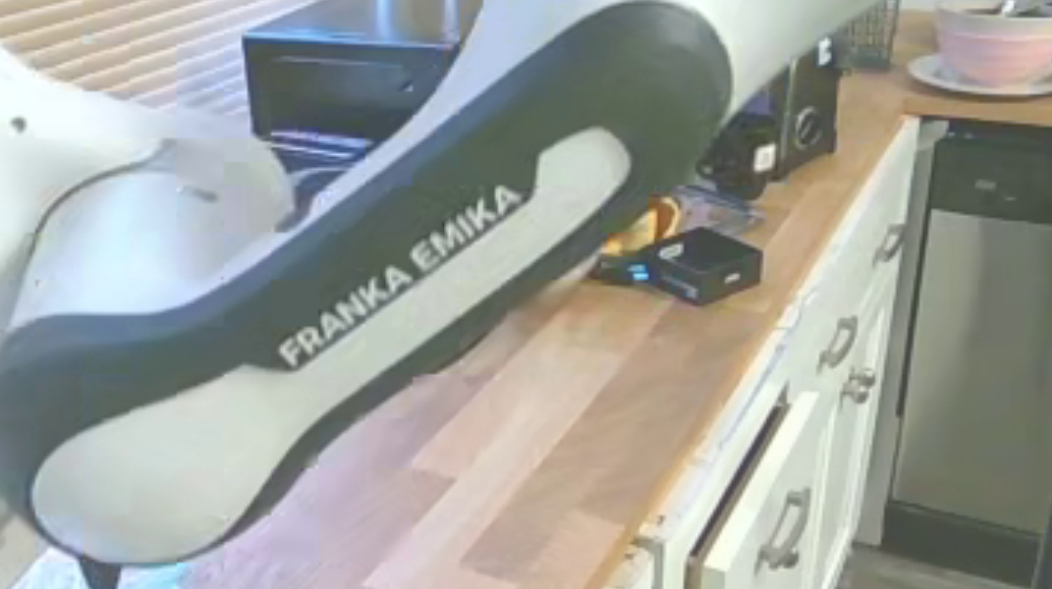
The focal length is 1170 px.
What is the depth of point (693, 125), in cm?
31.9
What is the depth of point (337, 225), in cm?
32.3
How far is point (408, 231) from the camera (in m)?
0.319
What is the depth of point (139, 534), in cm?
35.8
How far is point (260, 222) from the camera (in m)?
0.418
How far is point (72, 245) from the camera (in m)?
0.385
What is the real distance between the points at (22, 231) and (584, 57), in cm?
21.6
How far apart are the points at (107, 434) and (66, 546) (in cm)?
5.0
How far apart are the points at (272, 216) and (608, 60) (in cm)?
16.2
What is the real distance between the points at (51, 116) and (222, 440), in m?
0.136
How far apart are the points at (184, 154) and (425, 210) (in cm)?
13.5
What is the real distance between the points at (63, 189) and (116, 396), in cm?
10.6
